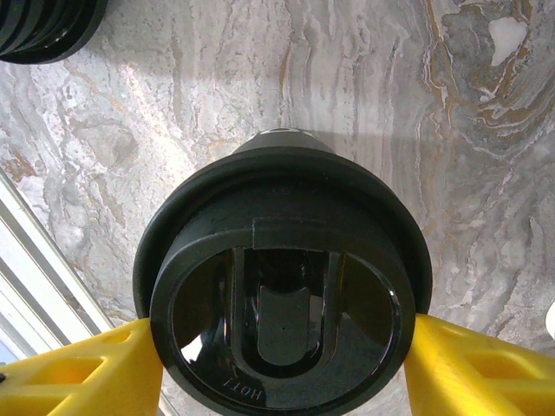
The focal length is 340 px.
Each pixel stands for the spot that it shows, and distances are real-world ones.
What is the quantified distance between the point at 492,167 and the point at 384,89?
0.266 ft

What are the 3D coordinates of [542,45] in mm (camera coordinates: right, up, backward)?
(133, 83, -170)

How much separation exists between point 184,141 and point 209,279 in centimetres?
13.0

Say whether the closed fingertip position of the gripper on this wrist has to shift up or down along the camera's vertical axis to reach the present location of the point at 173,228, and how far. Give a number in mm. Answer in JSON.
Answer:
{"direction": "up", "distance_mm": 30}

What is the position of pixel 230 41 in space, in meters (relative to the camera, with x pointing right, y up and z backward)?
(-0.025, 0.086, -0.173)

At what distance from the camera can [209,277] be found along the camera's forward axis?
0.085 m

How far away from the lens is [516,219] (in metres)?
0.211

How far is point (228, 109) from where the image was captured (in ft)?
0.614

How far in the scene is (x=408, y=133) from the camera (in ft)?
0.623

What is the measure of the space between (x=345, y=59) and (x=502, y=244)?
15.6 centimetres

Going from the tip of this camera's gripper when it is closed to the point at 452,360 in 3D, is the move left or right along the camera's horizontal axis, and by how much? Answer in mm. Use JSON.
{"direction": "right", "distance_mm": 34}

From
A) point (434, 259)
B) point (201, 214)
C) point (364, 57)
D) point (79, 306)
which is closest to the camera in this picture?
point (201, 214)

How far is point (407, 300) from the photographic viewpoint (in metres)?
0.081

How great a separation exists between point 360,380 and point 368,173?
0.056 metres

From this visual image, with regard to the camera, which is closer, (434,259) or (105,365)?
(105,365)

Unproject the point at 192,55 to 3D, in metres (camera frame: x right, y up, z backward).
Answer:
(-0.045, 0.080, -0.176)

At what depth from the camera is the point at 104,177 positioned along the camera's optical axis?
20.6 centimetres

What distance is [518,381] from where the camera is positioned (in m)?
0.059

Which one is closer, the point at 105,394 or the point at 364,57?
the point at 105,394

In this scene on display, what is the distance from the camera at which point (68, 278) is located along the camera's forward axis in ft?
0.788

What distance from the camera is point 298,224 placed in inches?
2.86

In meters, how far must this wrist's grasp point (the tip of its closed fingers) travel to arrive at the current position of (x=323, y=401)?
0.022

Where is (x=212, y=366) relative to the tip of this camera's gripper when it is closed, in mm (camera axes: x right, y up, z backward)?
(-19, -8, 2)

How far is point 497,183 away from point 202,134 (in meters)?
0.177

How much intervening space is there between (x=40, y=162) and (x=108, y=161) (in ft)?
0.140

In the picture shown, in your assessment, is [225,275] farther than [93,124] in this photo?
No

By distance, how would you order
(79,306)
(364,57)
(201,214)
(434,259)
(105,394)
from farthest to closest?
1. (79,306)
2. (434,259)
3. (364,57)
4. (201,214)
5. (105,394)
